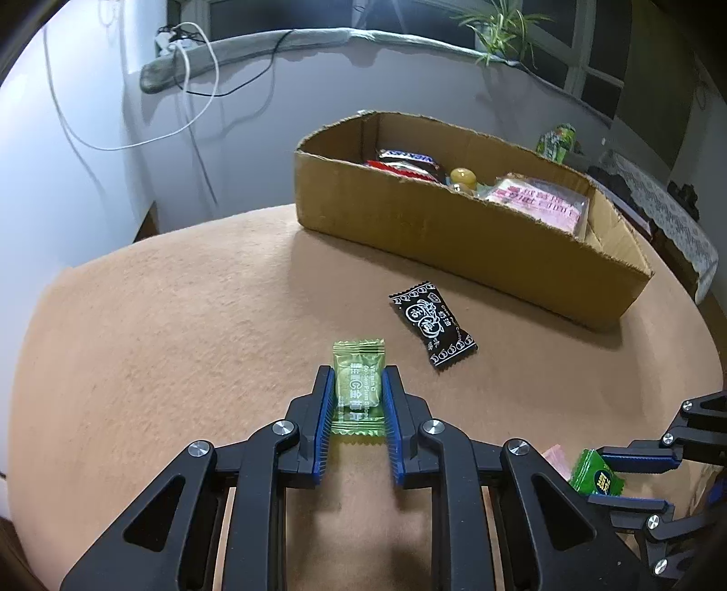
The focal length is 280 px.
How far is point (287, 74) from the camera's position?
0.40 metres

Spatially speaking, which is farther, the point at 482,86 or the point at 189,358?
the point at 482,86

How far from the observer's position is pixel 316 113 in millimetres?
486

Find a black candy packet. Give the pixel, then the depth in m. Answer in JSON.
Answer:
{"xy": [432, 325], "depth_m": 0.141}

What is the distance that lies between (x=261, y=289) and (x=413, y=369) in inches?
3.89

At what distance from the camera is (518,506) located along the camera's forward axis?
0.151 feet

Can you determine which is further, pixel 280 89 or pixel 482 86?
pixel 482 86

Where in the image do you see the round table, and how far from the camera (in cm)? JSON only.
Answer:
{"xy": [159, 341], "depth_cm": 13.2}

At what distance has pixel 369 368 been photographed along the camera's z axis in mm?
122

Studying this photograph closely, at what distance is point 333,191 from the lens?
16.0cm

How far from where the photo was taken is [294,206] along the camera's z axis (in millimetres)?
219

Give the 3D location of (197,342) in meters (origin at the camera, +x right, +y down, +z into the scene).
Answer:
(-0.089, 0.022, 0.135)

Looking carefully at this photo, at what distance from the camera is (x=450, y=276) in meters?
0.18

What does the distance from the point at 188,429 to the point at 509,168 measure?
0.34 metres

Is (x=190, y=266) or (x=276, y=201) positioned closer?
(x=190, y=266)

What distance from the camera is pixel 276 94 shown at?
1.408ft

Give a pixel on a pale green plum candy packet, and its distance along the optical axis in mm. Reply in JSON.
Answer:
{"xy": [357, 387], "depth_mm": 117}

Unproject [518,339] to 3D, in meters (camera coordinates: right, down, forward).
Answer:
(0.096, 0.023, 0.148)

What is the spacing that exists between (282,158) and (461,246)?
21.03 inches

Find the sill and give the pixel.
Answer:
(348, 38)

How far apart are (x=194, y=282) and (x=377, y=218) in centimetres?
12.6

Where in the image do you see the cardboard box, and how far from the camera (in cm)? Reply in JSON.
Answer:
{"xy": [454, 227], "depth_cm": 14.4}
